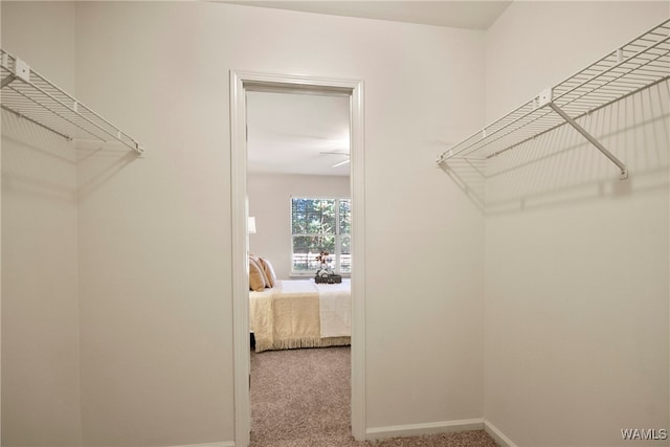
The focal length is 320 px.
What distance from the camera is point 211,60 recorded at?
1754mm

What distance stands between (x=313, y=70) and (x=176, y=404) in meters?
2.00

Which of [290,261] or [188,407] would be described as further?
[290,261]

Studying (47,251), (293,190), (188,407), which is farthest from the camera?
(293,190)

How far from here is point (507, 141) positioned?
1.78 m

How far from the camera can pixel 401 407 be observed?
192cm

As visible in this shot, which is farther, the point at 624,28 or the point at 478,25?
the point at 478,25

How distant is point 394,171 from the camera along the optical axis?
1.91m

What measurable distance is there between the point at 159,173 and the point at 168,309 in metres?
0.73

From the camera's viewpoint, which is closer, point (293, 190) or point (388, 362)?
point (388, 362)

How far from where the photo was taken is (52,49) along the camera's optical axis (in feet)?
4.94

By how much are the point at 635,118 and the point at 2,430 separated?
258 cm

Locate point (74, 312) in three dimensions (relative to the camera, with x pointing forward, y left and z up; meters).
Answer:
(1.65, 1.33, -0.46)

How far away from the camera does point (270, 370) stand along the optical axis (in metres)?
2.96

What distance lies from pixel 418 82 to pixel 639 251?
136cm

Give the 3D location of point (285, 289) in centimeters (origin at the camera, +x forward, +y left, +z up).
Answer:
(384, 59, -79)

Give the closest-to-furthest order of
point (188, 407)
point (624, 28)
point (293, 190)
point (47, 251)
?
point (624, 28)
point (47, 251)
point (188, 407)
point (293, 190)

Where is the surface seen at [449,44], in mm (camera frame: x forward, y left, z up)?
(1951, -695, 1085)

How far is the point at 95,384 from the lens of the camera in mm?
1688

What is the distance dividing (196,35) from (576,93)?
1.86m

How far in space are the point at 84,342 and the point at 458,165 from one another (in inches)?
90.3

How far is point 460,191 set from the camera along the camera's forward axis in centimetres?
197

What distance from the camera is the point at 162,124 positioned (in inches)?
67.6
